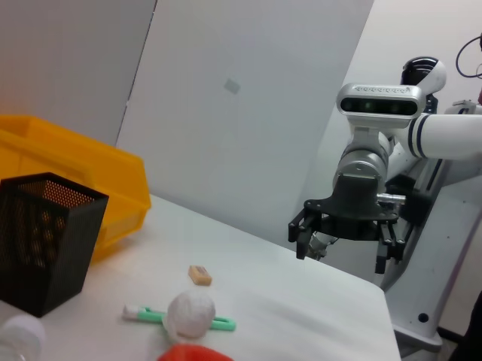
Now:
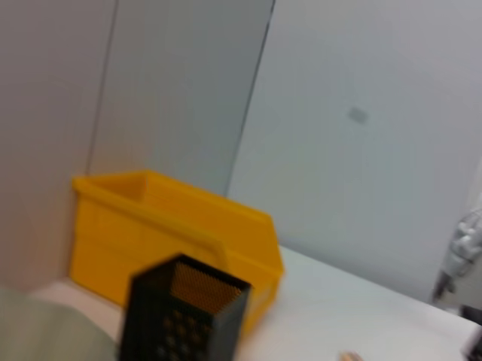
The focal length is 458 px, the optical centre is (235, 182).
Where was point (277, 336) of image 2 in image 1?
[140, 257]
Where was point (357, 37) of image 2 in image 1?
[232, 18]
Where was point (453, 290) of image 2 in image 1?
[325, 257]
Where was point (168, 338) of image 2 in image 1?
[32, 228]
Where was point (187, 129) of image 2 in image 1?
[72, 83]
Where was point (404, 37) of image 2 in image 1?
[270, 21]
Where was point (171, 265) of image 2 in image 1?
[41, 182]
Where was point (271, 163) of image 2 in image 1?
[155, 125]
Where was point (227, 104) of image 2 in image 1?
[113, 65]
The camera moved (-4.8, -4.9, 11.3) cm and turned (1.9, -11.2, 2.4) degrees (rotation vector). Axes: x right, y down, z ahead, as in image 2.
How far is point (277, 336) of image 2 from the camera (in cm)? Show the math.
Match in image 1: (140, 257)
Lens distortion: small
Without the rotation = (140, 257) rotated by (-1.9, 11.2, -2.4) degrees = (234, 273)
Parallax in y = 273 − 336 = -63 px
Pixels from centre = 273 − 182 = 91 px
Depth = (focal length × move down − pixels from centre × move ahead) / parallax = (458 × (-4.9) − 91 × 11.3) / (-63) = (-2244.2 − 1028.3) / (-63) = -3272.5 / (-63) = 51.9 cm
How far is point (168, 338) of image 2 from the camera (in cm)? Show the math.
Match in image 1: (32, 228)
Lens distortion: small
Without the rotation = (32, 228) rotated by (-1.9, 11.2, -2.4) degrees = (133, 246)
Parallax in y = 246 − 338 = -92 px
Pixels from centre = 246 − 182 = 64 px
Depth = (focal length × move down − pixels from centre × move ahead) / parallax = (458 × (-4.9) − 64 × 11.3) / (-92) = (-2244.2 − 723.2) / (-92) = -2967.4 / (-92) = 32.3 cm
